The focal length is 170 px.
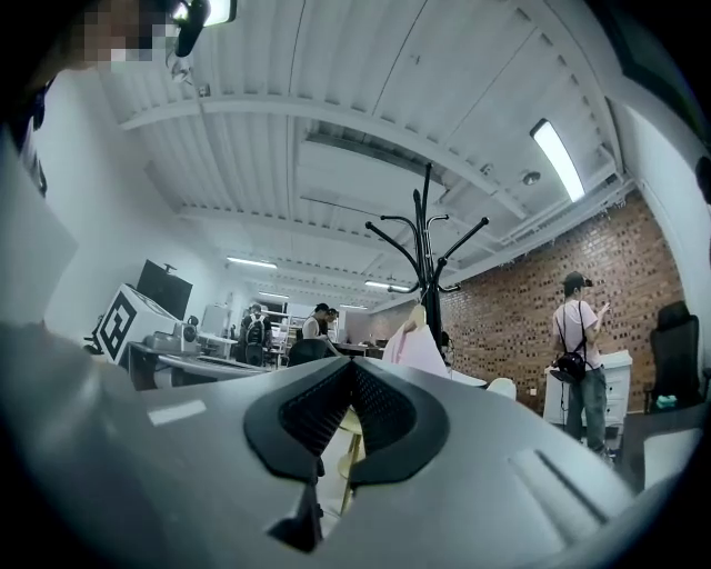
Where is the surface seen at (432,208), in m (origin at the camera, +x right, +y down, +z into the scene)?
(0.852, -0.773, 1.664)

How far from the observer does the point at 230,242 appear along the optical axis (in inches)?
133.24

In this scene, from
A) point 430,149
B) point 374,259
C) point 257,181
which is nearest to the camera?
point 430,149

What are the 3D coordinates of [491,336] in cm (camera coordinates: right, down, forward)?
(234.1, 97.6, 233.3)

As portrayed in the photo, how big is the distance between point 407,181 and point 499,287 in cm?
243.5

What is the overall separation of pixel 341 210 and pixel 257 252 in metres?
2.670

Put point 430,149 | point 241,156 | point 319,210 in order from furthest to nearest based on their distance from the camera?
point 319,210 > point 241,156 > point 430,149

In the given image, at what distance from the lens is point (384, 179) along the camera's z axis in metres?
1.424

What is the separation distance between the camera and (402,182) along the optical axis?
4.707ft

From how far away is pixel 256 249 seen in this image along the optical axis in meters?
3.645

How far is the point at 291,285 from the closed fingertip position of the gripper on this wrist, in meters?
5.059

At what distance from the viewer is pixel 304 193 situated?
1.690 m

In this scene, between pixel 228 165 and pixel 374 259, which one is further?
pixel 374 259

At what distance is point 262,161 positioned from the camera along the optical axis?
158.9 centimetres

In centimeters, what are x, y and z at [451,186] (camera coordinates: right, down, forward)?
(115.3, -110.7, 169.3)

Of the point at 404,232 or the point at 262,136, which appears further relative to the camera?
the point at 404,232

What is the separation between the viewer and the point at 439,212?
67.37 inches

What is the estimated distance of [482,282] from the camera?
2.715 meters

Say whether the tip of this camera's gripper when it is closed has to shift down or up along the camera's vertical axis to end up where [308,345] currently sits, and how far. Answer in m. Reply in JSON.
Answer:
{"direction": "down", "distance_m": 0.333}

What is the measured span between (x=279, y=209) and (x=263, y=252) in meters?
1.804

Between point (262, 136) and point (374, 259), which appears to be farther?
point (374, 259)

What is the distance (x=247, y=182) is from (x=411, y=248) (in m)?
2.924

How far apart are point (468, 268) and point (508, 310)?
46.62 inches

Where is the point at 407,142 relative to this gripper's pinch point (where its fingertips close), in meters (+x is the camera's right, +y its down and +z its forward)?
(0.454, -1.215, 1.063)

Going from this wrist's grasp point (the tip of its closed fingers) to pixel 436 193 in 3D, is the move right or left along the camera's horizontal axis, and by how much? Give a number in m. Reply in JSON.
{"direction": "right", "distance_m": 0.826}

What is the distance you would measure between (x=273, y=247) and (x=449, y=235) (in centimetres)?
353.9

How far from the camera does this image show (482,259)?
2.833 m
